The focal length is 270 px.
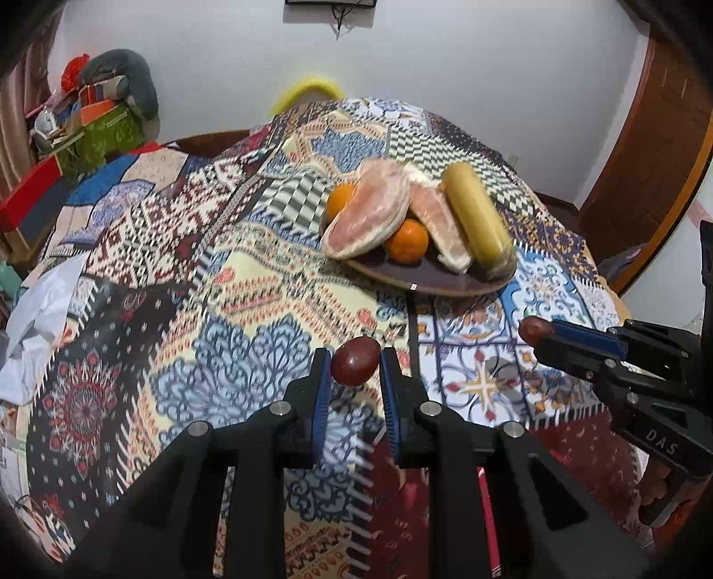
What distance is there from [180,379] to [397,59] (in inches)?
57.49

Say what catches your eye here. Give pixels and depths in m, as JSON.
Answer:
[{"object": "small dark red fruit", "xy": [355, 361], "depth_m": 0.114}, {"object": "brown plate", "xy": [427, 276], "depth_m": 0.221}, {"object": "busy patchwork cloth", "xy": [249, 276], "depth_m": 0.181}, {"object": "yellow corn cob", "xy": [476, 214], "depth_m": 0.210}]

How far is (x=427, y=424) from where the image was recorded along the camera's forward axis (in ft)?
0.237

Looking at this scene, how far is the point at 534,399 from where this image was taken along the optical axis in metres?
0.157

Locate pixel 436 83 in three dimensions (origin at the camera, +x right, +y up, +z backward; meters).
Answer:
(0.405, 1.042, -1.073)

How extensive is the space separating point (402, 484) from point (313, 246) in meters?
0.194

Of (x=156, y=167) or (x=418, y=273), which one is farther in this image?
(x=156, y=167)

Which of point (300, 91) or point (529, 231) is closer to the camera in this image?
point (529, 231)

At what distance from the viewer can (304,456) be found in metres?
0.065

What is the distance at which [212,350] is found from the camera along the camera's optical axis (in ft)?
0.465

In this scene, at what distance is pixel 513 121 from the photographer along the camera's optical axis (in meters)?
1.221

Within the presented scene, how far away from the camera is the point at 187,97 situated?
949mm

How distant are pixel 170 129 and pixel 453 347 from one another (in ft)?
5.512

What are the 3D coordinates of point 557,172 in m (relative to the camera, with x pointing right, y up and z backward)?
(1.483, 0.850, -1.495)

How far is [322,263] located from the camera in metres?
0.226

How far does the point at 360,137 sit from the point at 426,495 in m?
0.479

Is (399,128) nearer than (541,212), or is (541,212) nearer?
(541,212)

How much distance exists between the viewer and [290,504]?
0.332 feet
